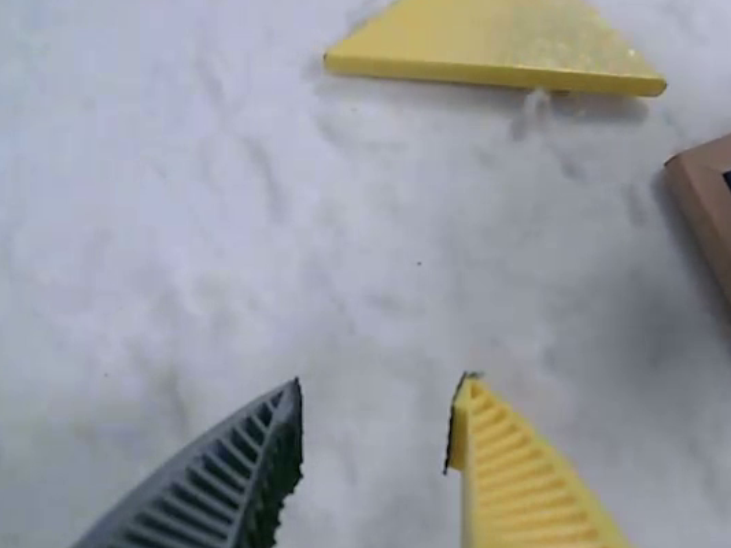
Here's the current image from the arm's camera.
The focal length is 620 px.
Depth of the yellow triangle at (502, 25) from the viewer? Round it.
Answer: 16 centimetres
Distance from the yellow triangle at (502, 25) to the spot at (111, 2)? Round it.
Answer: 10 centimetres
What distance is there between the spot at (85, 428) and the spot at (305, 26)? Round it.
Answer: 12 centimetres
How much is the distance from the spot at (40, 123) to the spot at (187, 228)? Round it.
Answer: 5 centimetres
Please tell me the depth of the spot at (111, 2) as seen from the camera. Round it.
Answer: 17 centimetres
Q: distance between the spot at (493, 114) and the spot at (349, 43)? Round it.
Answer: 4 centimetres
